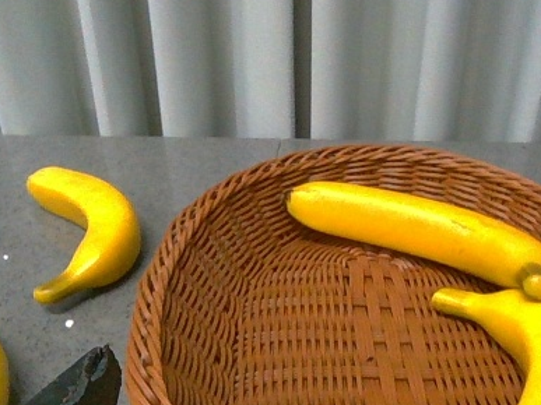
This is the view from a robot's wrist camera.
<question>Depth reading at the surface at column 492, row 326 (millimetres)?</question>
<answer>305 millimetres</answer>
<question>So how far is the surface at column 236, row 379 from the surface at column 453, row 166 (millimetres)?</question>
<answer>221 millimetres</answer>
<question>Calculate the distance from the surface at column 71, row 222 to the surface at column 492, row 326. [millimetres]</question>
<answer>339 millimetres</answer>
